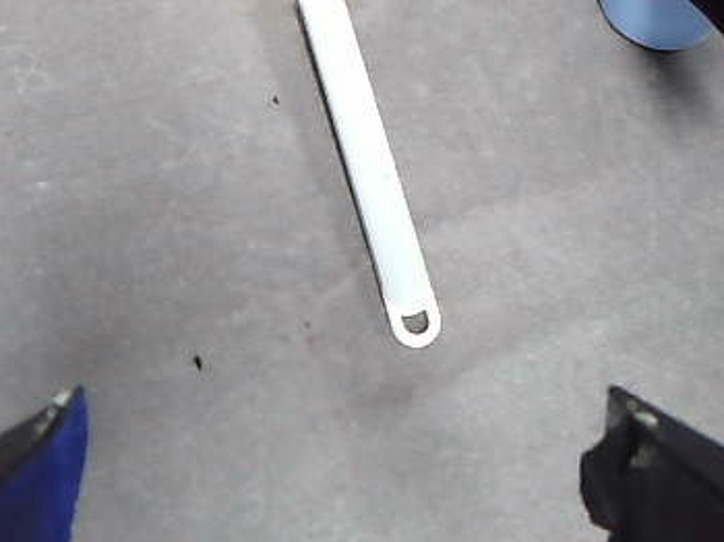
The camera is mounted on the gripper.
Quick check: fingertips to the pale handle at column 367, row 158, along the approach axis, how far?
Around 25.1 centimeters.
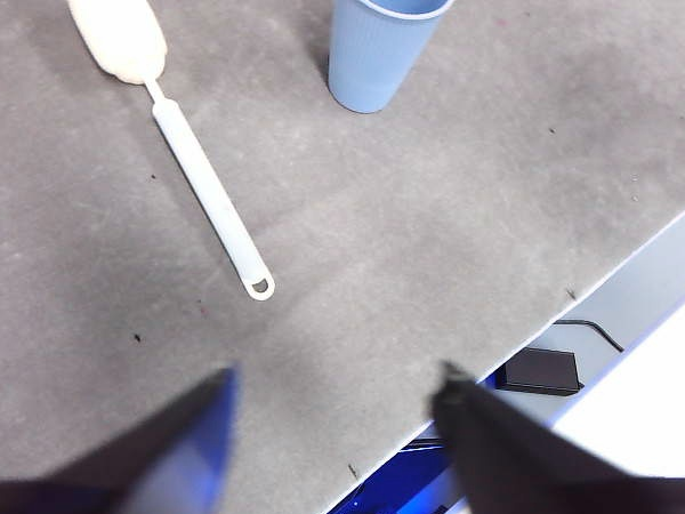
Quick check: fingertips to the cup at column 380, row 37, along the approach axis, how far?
Around 26.1 centimeters.
